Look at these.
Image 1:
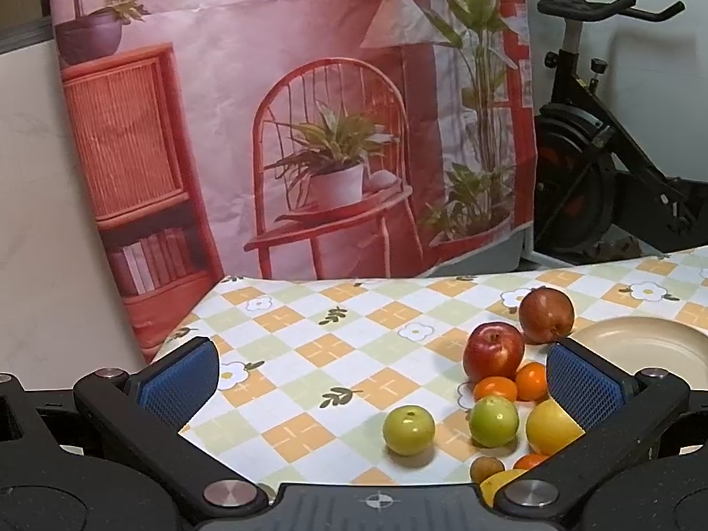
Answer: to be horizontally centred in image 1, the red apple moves left.
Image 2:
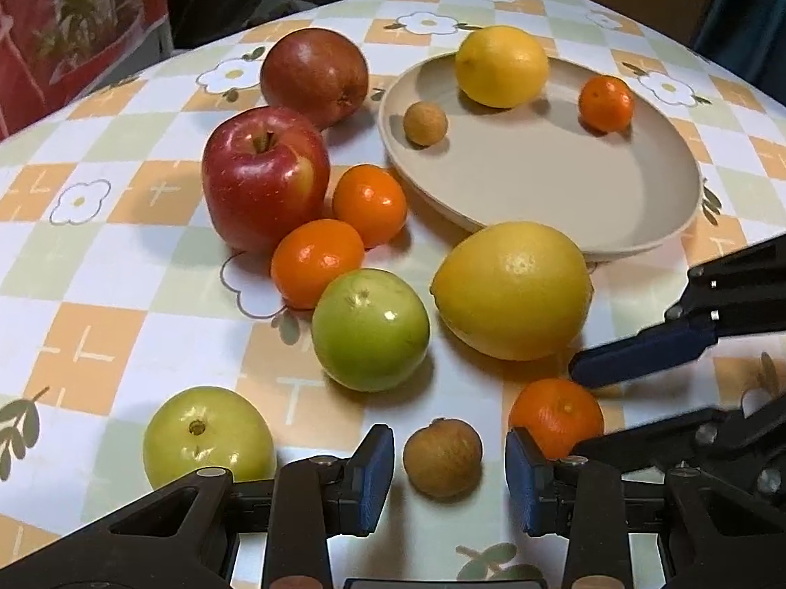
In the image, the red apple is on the left.
